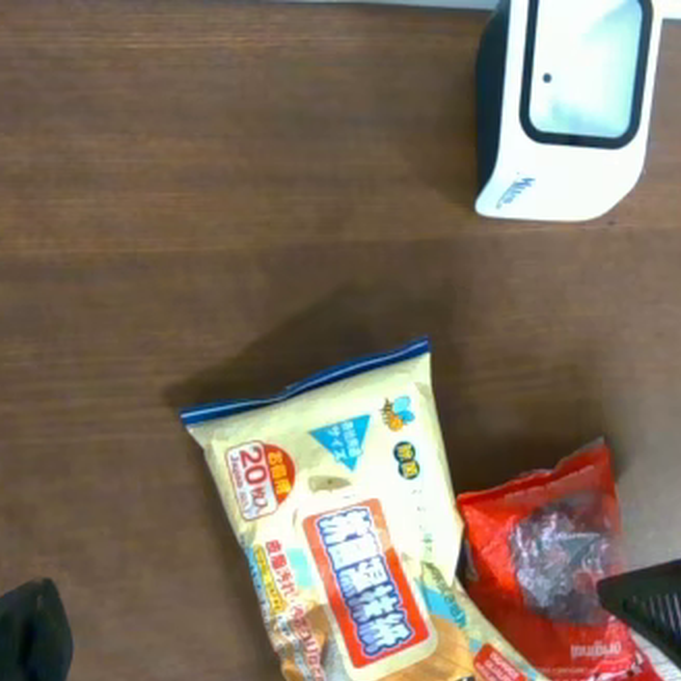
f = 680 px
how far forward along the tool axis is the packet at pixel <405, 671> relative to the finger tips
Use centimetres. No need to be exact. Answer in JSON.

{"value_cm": 17}

